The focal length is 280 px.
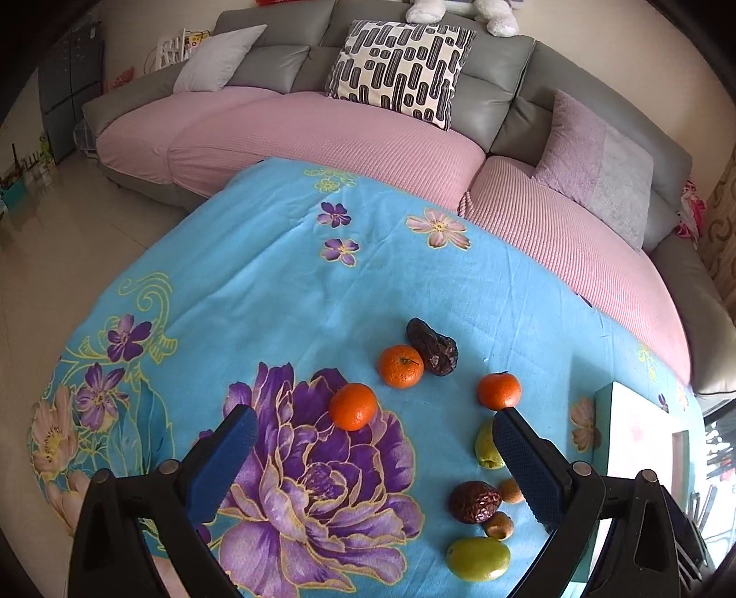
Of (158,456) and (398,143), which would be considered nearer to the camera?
(158,456)

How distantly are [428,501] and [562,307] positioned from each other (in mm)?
308

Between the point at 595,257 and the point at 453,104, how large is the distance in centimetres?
62.5

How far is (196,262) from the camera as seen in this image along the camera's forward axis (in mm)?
247

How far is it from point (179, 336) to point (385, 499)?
0.707 ft

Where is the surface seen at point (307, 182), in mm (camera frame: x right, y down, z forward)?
(-92, -198, 353)

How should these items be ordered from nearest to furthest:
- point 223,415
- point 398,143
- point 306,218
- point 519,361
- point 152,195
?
1. point 223,415
2. point 519,361
3. point 306,218
4. point 398,143
5. point 152,195

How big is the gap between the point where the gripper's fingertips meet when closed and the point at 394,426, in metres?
0.094

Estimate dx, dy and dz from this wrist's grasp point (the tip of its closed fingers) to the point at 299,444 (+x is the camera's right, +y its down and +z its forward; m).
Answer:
(-0.054, 0.053, 0.058)

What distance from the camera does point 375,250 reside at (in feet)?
1.010

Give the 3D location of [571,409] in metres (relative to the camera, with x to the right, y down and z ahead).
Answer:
(0.220, 0.095, 0.248)

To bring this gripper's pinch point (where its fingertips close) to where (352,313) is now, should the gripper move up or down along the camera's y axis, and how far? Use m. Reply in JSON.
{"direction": "up", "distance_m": 0.045}

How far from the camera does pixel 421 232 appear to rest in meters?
0.340

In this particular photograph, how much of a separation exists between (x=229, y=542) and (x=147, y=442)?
0.099 m

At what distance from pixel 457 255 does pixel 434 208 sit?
9.4 centimetres

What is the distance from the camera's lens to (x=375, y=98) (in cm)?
60.6

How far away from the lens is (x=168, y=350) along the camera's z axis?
0.641ft

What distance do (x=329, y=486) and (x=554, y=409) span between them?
0.771ft

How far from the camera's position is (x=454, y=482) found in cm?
19.3

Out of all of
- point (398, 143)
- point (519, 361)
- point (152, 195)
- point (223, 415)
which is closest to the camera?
point (223, 415)

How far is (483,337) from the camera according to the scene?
10.85 inches

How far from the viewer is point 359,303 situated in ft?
0.875

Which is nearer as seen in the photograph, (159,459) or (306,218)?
(159,459)

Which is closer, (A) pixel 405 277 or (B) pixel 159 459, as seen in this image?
(B) pixel 159 459

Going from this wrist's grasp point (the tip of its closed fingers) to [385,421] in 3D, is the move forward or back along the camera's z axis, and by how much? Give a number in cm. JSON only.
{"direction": "forward", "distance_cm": 8.2}

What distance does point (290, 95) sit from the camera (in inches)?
25.71

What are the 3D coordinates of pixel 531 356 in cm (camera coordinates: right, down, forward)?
(17.5, 3.6, 27.5)
